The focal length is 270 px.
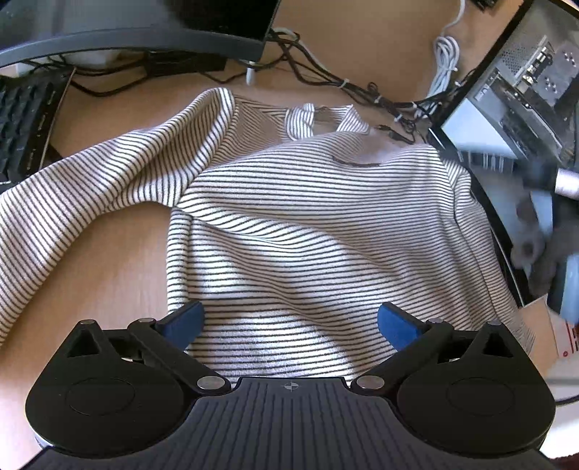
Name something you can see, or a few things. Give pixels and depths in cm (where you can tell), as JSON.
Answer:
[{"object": "black keyboard", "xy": [21, 122]}, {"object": "open computer case", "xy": [524, 83]}, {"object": "wooden desk", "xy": [108, 260], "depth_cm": 14.4}, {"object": "monitor stand", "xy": [186, 63], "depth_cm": 27.0}]

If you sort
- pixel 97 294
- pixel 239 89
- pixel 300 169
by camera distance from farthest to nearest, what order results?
pixel 239 89 > pixel 300 169 > pixel 97 294

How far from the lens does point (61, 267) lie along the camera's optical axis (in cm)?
12.7

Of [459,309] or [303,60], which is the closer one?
[459,309]

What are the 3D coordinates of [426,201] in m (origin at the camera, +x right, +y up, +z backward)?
(0.143, 0.040, -0.259)

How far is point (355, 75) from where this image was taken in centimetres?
38.5

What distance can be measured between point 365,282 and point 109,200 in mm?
184

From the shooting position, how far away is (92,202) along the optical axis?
0.451 ft

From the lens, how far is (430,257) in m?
0.223

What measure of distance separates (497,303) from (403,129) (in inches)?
12.42

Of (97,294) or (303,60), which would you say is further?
(303,60)

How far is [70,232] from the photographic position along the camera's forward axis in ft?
0.418

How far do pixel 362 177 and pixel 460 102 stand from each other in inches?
12.86

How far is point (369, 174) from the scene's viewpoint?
0.762 ft

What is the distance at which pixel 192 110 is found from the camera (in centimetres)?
18.9

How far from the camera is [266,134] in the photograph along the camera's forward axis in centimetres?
23.8

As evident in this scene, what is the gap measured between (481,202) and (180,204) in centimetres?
40.4

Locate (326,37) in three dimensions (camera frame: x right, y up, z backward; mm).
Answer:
(54, 305, -321)
